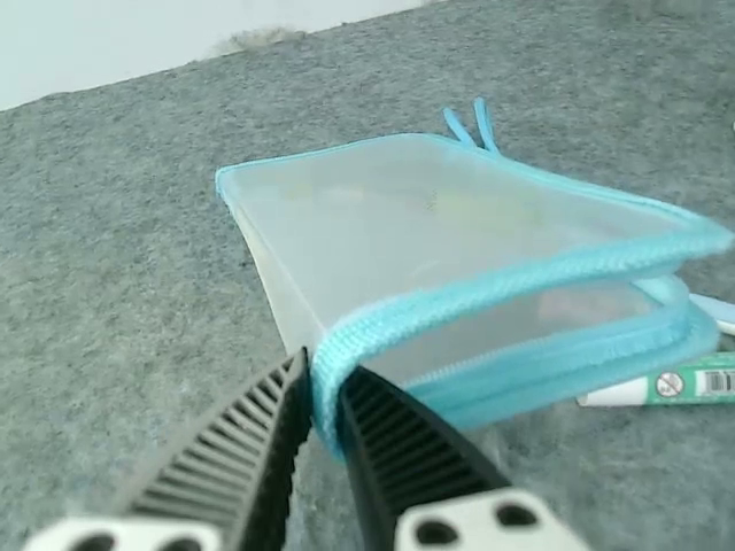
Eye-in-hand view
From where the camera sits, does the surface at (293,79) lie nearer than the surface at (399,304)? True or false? false
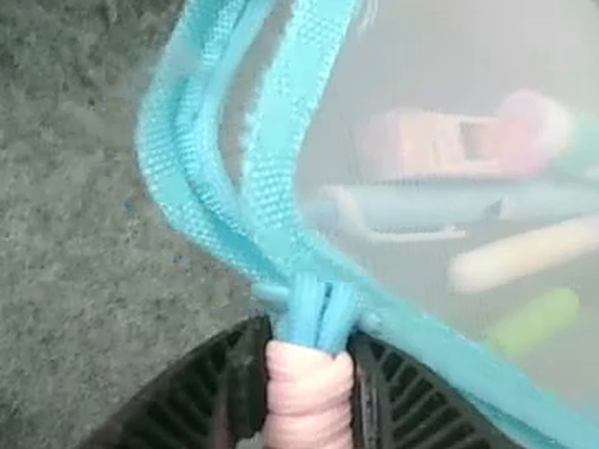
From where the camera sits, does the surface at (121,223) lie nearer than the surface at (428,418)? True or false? false
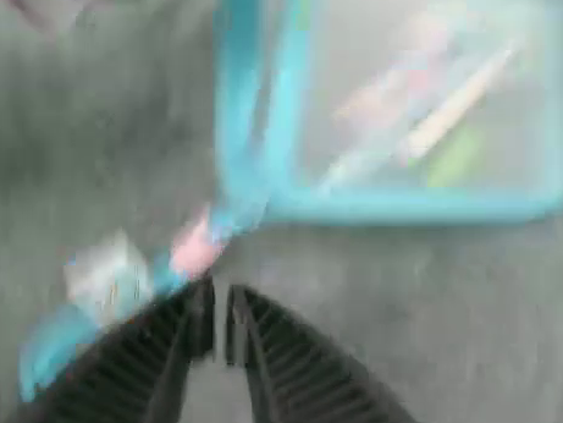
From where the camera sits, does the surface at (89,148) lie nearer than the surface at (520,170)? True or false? true
